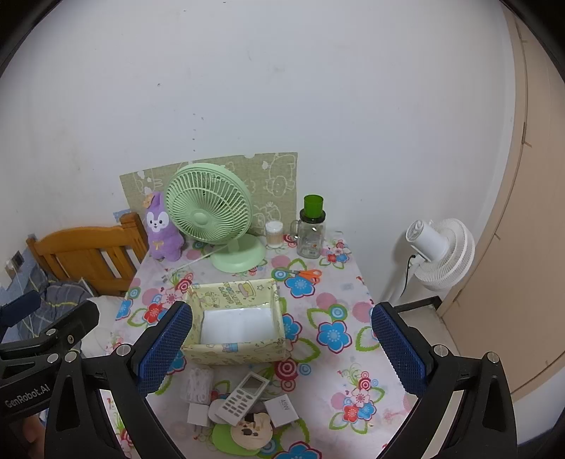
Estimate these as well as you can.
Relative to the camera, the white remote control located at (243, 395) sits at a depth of 31.8 centimeters.
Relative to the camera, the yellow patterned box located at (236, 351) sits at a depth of 34.5 centimeters.
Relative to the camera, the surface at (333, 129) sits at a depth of 56.5 centimeters.
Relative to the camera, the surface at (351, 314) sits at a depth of 49.2 centimeters.
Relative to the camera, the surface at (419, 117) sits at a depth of 53.0 centimeters.
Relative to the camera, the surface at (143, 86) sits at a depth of 41.1 centimeters.
